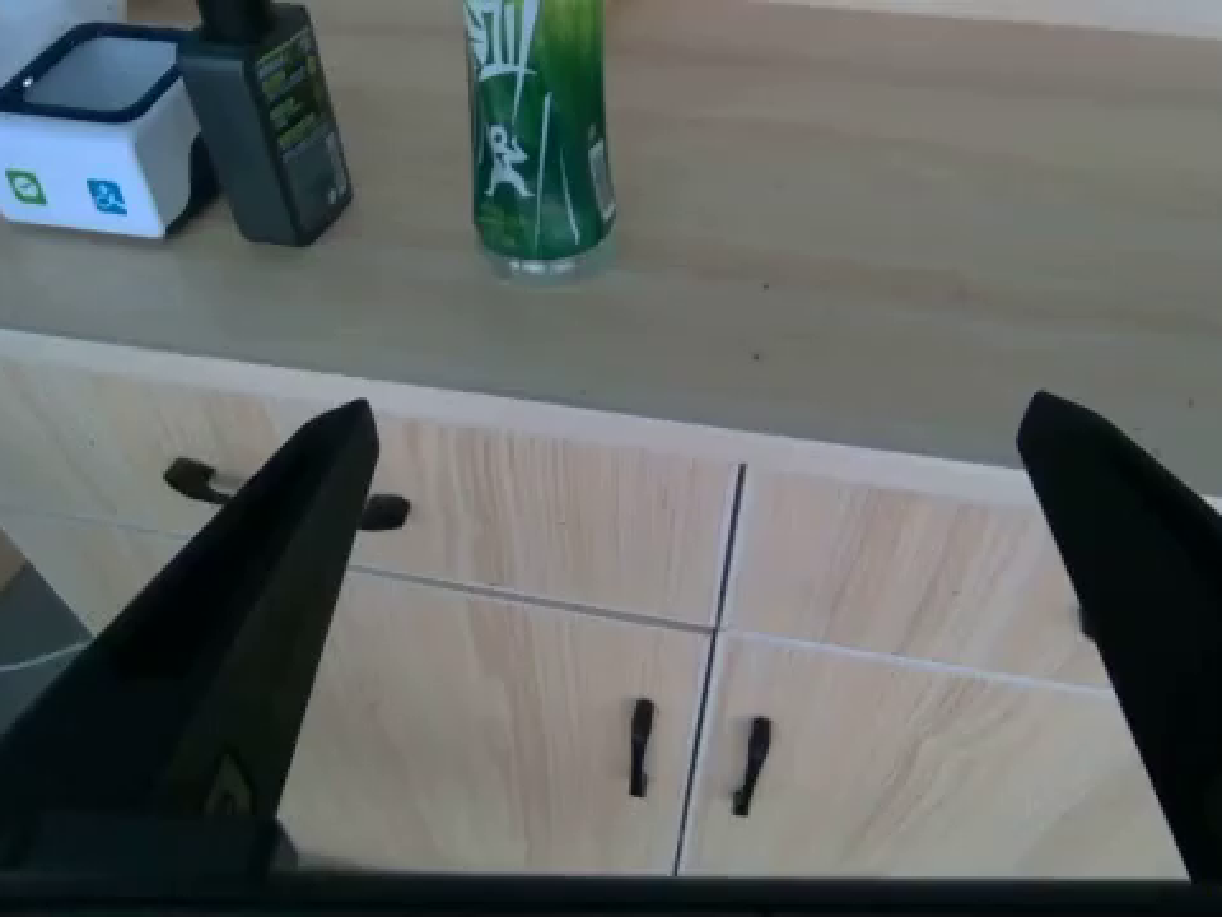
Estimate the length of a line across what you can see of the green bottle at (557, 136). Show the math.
Actual size: about 5.9 cm
Opposite edges: (471, 140), (605, 134)
Size in the image = sqrt((605 - 471)^2 + (140 - 134)^2) = 134 px
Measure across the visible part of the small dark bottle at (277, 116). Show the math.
Actual size: about 6.1 cm
Opposite edges: (205, 135), (328, 103)
Size in the image = sqrt((328 - 205)^2 + (135 - 103)^2) = 127 px
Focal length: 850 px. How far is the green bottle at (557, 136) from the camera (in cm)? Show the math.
Depth = focal length * actual size / size in the image = 850 * 5.9 / 134 = 37.4 cm
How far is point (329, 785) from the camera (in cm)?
89.9
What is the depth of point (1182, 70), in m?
0.591
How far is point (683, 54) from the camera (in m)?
0.594
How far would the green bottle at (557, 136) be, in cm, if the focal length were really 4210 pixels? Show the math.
Depth = focal length * actual size / size in the image = 4210 * 5.9 / 134 = 185.4 cm
